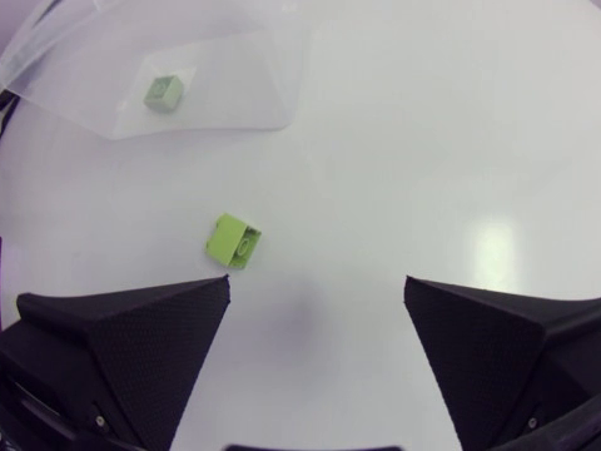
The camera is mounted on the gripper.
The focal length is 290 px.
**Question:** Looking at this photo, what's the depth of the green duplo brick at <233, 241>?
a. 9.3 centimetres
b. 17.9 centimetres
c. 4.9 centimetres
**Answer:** b. 17.9 centimetres

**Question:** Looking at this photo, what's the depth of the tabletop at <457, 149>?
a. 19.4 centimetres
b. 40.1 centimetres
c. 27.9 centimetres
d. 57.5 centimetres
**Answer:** a. 19.4 centimetres

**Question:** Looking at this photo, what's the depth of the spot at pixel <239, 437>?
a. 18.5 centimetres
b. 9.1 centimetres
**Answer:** a. 18.5 centimetres

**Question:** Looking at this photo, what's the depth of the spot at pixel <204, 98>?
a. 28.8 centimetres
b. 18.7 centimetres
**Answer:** b. 18.7 centimetres

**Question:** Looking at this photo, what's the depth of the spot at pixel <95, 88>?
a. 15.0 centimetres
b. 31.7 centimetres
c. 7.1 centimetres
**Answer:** a. 15.0 centimetres

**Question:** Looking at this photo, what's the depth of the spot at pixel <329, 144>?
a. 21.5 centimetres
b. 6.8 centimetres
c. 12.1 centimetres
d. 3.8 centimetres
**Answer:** a. 21.5 centimetres

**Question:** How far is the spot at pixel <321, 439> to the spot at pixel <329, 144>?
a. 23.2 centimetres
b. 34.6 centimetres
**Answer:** a. 23.2 centimetres

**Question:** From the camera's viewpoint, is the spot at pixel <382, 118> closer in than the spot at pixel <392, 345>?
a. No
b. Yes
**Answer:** a. No

